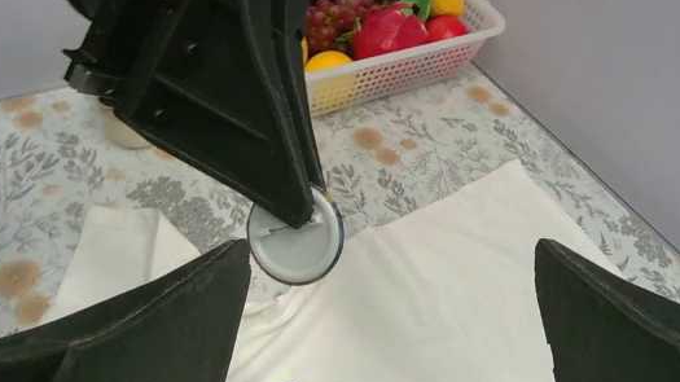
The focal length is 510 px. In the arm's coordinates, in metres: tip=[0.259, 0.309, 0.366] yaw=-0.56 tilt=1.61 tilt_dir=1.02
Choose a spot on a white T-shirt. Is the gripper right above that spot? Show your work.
White T-shirt: at (396, 374)
Where the gripper would land: below the image
Error right in the image ≈ 0.055 m
Error up in the image ≈ 0.103 m
Image right, in the arm's axes = (cos(yaw), sin(yaw)) = (cos(-0.56), sin(-0.56)) = (0.847, -0.531)
Image up, in the arm's axes = (-sin(yaw), cos(yaw)) = (0.531, 0.847)
Move = error right × image right + error up × image up = 0.055 × (0.847, -0.531) + 0.103 × (0.531, 0.847) = (0.101, 0.058) m
New position = tip + move = (0.259, 0.309) + (0.101, 0.058) = (0.360, 0.367) m
Length of the move = √(0.101² + 0.058²) = 0.116 m
Lined up (within 0.02 m)? 0.116 ≥ 0.02, so no
